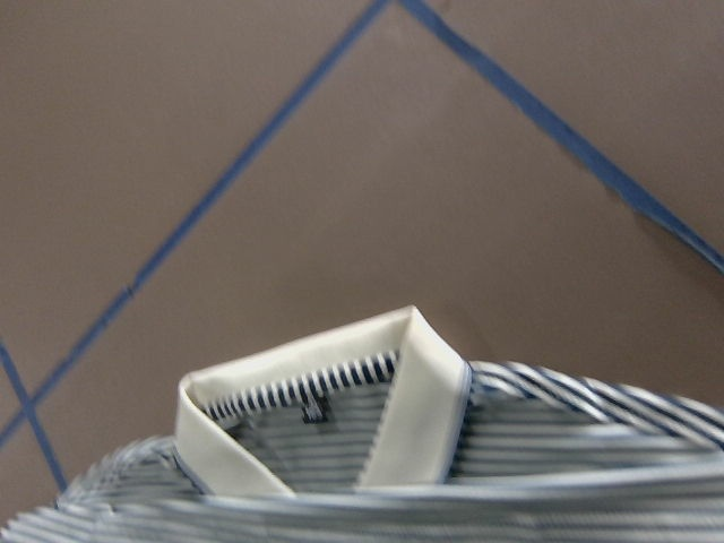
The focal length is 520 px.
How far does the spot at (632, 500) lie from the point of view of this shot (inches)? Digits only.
9.3
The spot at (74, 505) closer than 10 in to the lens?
no
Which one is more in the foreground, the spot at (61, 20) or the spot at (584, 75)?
spot at (584, 75)
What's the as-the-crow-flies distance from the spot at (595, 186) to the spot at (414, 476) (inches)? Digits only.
6.9
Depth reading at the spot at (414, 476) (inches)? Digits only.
10.8
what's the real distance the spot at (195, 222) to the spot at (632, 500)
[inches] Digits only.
11.9
